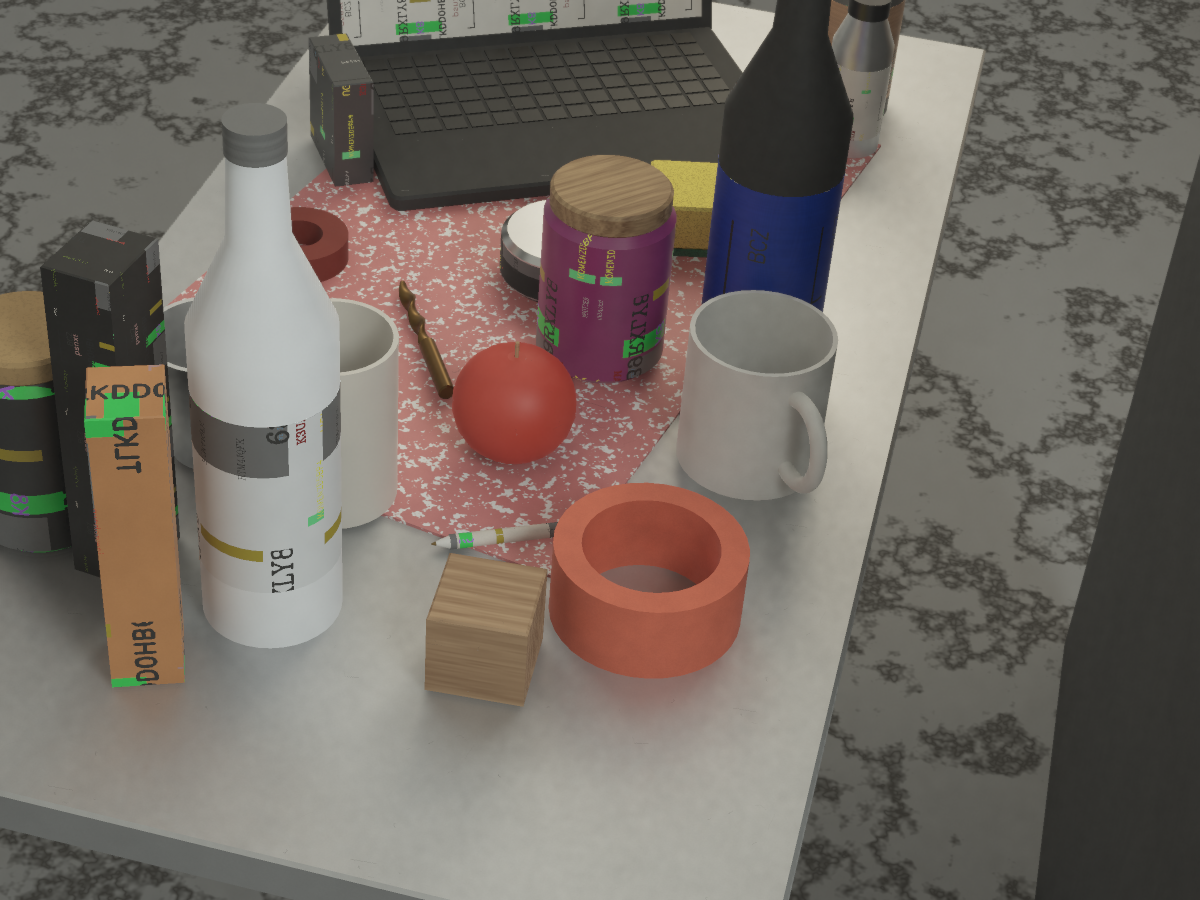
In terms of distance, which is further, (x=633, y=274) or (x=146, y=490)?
(x=633, y=274)

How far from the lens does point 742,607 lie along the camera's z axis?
1.18 meters

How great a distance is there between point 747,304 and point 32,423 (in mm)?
423

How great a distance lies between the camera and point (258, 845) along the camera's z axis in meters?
1.04

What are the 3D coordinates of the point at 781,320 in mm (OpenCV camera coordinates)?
(109, -78, 1291)

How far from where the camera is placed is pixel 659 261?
130.4 centimetres

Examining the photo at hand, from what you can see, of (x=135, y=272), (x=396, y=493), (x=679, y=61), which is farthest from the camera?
(x=679, y=61)

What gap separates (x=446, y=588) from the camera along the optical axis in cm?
111.7

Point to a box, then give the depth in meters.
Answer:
(341,109), 1.473 meters

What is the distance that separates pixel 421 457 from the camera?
1.28 m

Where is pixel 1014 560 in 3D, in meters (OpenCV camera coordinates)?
(0.425, 0.113, 2.203)

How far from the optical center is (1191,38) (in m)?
3.15

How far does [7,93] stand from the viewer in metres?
2.80

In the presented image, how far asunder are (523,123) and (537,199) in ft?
0.28

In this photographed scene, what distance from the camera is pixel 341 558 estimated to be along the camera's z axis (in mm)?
1160

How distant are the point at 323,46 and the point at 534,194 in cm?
17.9

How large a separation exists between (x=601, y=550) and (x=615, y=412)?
14.9 centimetres

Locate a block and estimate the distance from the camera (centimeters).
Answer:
(485, 629), 109.7 centimeters

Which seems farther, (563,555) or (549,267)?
(549,267)
